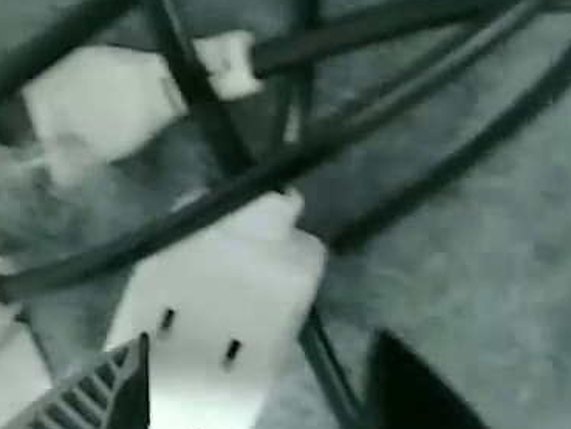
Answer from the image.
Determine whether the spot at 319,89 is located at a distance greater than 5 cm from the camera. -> Yes
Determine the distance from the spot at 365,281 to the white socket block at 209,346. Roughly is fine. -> 3 cm
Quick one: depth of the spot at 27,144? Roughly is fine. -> 13 cm
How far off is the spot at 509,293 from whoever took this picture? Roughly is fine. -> 13 cm
